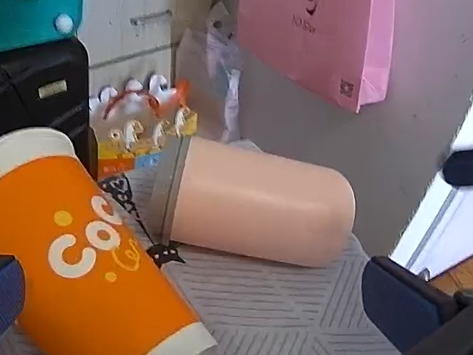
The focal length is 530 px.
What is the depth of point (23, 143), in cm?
25.1
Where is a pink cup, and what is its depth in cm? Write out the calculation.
Location: (253, 207)
Opposite edges: (235, 254), (255, 146)
Span in pixels = sqrt((255 - 235)**2 + (254 - 146)**2) = 110 px
Actual span ~ 6.3 cm
Distance = focal length * actual span / span in pixels = 530 * 6.3 / 110 = 30.4 cm
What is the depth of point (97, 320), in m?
0.207
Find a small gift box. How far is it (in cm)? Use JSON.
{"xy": [143, 127], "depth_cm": 117.0}
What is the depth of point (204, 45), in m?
1.157
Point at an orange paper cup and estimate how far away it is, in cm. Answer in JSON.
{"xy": [68, 259], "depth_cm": 21.9}
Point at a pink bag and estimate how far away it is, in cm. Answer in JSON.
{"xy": [317, 10], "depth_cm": 84.0}
